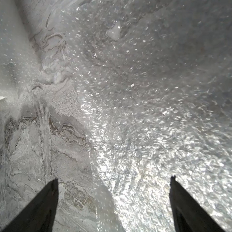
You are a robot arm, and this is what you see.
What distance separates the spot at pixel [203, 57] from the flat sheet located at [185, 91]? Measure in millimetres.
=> 31 millimetres.
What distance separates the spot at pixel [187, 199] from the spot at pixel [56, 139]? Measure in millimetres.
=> 247 millimetres.
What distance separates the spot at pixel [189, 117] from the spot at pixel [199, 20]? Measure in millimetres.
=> 81 millimetres.
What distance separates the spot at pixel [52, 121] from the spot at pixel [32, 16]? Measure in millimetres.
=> 185 millimetres.
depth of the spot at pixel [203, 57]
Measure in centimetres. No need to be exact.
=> 13 centimetres.
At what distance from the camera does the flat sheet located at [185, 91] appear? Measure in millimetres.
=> 141 millimetres.
